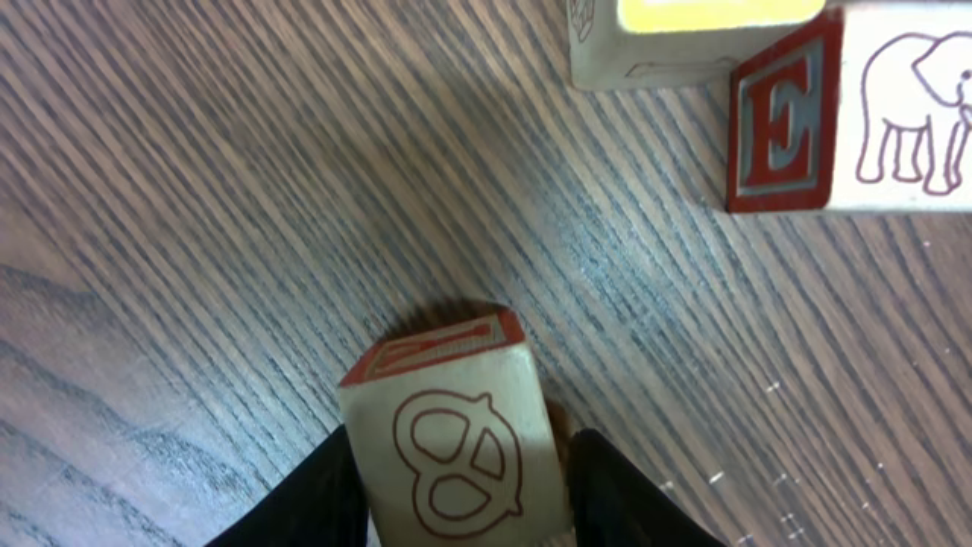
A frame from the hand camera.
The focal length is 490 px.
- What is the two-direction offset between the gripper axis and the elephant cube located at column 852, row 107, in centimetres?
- Right by 5.3 centimetres / up by 6.4 centimetres
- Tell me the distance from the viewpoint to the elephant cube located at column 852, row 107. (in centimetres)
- Roughly 6.9 centimetres
